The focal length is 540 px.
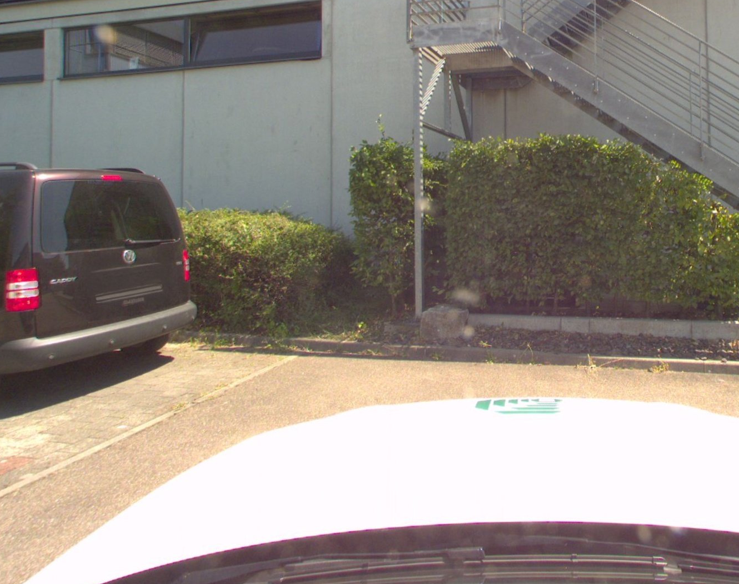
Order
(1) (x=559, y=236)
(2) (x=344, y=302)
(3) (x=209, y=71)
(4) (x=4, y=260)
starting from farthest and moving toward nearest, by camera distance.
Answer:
(3) (x=209, y=71)
(2) (x=344, y=302)
(1) (x=559, y=236)
(4) (x=4, y=260)

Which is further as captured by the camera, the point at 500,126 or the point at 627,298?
the point at 500,126

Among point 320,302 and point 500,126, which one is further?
point 500,126

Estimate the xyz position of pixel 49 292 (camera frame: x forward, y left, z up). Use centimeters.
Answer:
(495, 233, 6)

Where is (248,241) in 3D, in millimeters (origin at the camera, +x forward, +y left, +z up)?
(6718, 1306, 593)

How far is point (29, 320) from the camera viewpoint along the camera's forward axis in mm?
4855

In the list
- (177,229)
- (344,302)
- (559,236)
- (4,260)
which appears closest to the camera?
(4,260)

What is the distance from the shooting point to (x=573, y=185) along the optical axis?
509 cm

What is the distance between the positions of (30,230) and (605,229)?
4.79 m

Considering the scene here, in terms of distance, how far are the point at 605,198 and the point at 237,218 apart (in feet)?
14.2

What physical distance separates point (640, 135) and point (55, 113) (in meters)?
10.7

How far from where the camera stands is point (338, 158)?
893 cm

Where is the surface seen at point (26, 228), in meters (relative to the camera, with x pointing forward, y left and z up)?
(4.88, 2.49, 0.54)

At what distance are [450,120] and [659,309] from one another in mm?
4219

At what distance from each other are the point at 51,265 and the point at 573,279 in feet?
14.9

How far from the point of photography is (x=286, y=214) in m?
7.63

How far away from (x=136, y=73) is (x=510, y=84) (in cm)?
681

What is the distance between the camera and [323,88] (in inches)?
348

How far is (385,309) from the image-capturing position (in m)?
6.74

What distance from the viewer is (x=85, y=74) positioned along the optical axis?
1161 cm

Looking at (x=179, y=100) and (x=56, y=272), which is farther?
(x=179, y=100)

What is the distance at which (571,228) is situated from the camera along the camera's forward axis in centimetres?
521

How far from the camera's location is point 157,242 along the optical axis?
18.4ft
